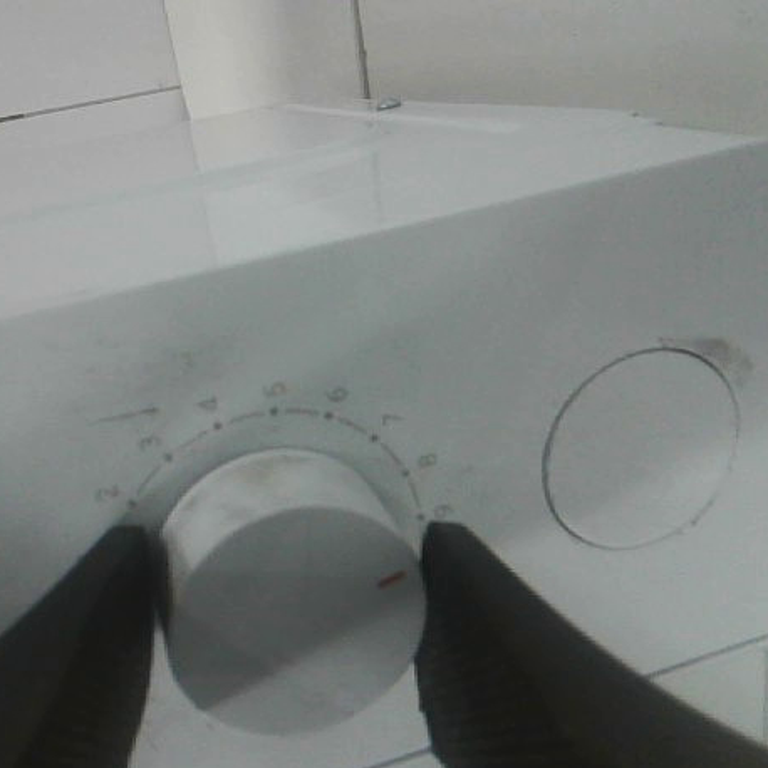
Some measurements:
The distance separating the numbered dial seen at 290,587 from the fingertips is 1.2 centimetres.
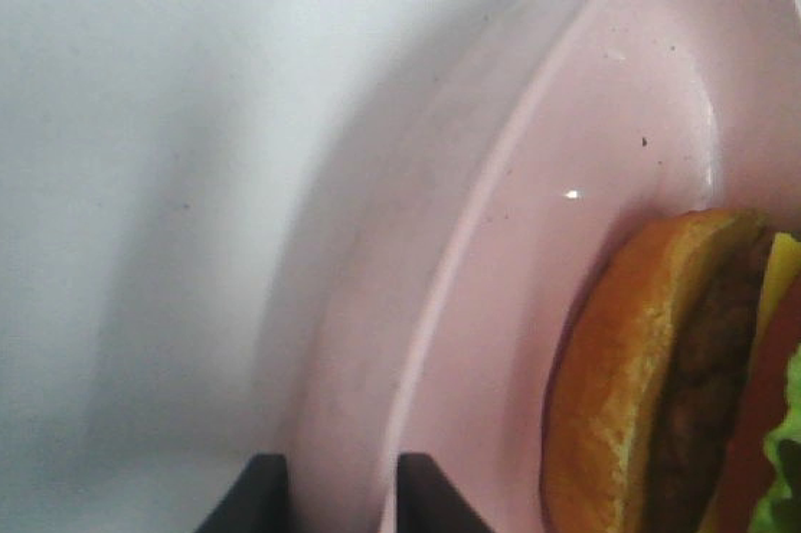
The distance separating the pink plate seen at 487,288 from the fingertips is 5.4 centimetres.
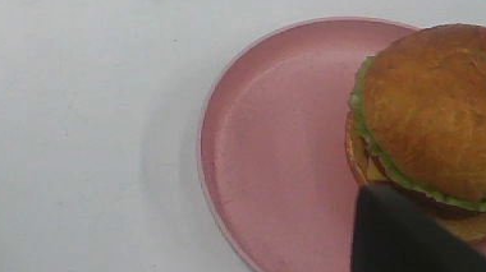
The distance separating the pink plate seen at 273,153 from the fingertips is 28.4 centimetres.
